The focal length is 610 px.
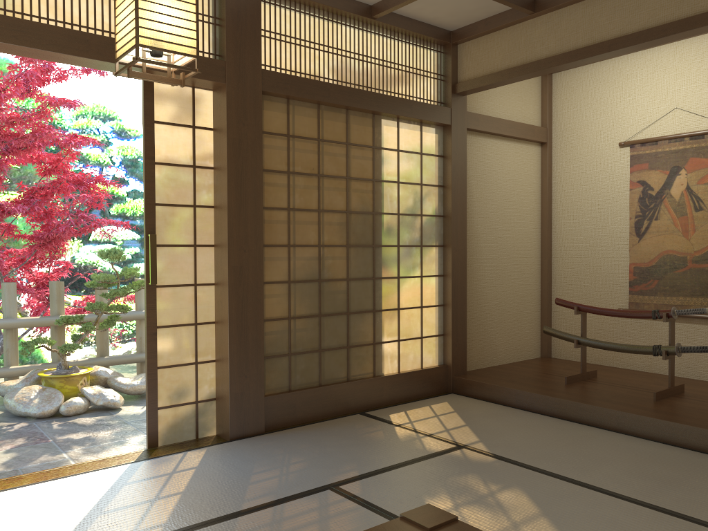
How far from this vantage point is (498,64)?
477 centimetres

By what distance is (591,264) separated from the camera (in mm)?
5664

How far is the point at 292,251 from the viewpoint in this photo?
166 inches

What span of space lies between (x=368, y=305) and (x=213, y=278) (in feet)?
4.07

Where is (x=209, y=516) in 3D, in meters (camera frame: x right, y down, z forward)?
(-0.65, 1.12, 2.73)

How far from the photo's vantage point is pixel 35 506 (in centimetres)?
285

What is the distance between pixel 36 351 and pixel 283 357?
251 inches

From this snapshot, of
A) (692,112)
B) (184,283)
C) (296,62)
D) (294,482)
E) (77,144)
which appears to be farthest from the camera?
(77,144)

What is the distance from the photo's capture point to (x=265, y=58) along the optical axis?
4.06m

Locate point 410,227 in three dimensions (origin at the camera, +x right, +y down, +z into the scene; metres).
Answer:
(0.45, -0.30, 4.92)

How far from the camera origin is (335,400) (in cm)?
442

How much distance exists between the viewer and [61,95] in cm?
912

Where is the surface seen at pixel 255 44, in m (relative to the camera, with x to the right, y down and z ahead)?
(-0.63, -1.41, 3.91)

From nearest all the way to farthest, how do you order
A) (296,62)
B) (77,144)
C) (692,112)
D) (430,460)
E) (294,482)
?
(294,482) < (430,460) < (296,62) < (692,112) < (77,144)

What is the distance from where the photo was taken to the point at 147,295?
12.1 feet

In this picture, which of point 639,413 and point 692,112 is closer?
point 639,413

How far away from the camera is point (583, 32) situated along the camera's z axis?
4213 mm

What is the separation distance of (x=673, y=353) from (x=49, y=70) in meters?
6.75

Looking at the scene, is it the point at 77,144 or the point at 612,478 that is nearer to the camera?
the point at 612,478

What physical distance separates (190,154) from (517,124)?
314cm

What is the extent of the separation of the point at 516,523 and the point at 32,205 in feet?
17.4

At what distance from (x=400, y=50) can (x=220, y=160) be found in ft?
6.08

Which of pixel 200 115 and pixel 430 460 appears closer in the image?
pixel 430 460
